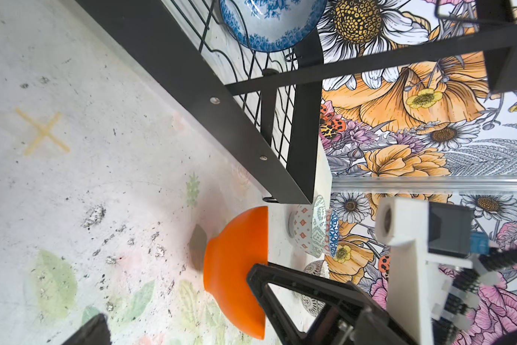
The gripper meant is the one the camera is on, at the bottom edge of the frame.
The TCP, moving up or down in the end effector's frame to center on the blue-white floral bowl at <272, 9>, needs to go 13.3 centimetres up.
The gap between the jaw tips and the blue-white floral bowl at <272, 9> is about 35.1 centimetres.
